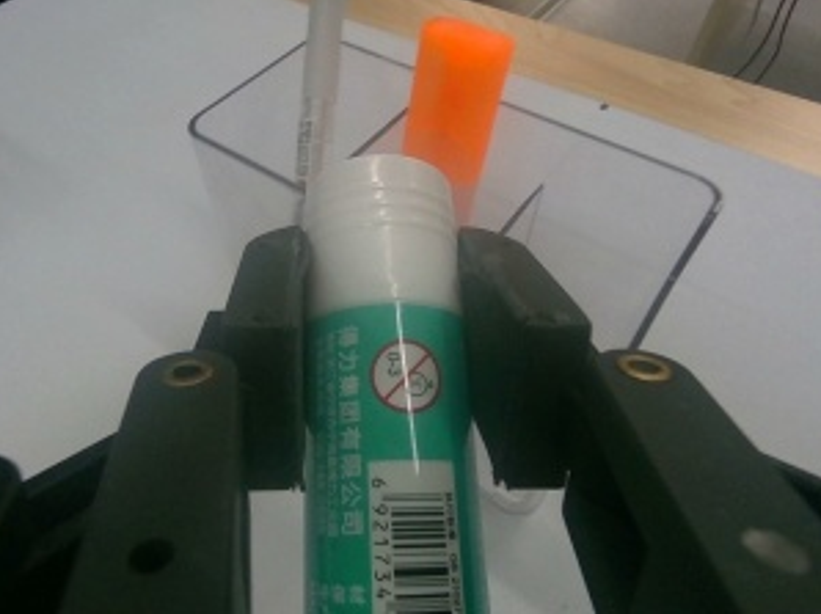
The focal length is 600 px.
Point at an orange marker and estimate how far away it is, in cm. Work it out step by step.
Location: (466, 53)
Endpoints: (408, 107), (490, 129)
Apparent size = √((490 − 408)² + (129 − 107)²) = 85 px
True size ≈ 2.3 cm
Distance from the camera = focal length × true size / apparent size = 600 × 2.3 / 85 = 16.2 cm
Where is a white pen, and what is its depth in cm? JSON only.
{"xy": [320, 89], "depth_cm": 18.8}
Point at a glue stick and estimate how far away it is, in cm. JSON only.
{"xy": [392, 535], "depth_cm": 7.8}
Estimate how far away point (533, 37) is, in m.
0.41
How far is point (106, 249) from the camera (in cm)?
27.6
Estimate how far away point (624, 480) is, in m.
0.06
